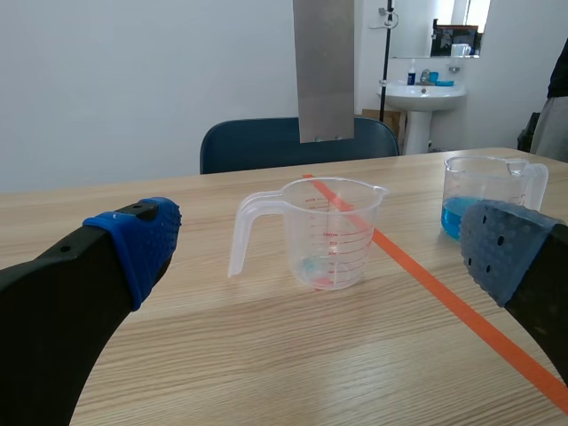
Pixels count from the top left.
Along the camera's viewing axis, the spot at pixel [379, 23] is 253.4 cm out.
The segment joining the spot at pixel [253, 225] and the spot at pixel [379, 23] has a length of 263.1 cm.
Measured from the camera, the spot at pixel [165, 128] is 109.0 cm away.
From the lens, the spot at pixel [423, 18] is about 249.3 cm away.
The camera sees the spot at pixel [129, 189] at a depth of 58.7 cm.
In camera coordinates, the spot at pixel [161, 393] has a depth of 22.8 cm.
